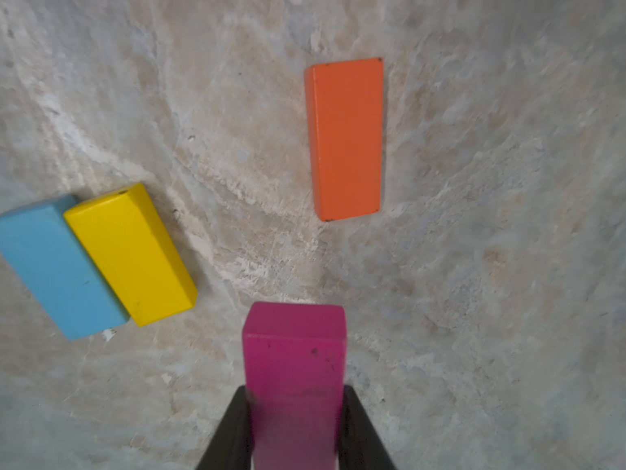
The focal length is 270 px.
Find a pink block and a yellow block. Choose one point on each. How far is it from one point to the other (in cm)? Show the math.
Pink block: pixel (293, 335), depth ≈ 7.2 cm
Yellow block: pixel (116, 225), depth ≈ 11.5 cm
Offset in the image plane ≈ 8.1 cm
Depth offset = 11.5 - 7.2 = 4.3 cm
Distance = sqrt(offset in the image plane^2 + depth offset^2) = sqrt(8.1^2 + 4.3^2) = 9.2 cm
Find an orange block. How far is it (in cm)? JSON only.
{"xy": [344, 87], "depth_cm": 11.1}
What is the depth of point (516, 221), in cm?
17.9
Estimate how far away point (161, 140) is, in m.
0.118
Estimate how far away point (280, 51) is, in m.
0.114
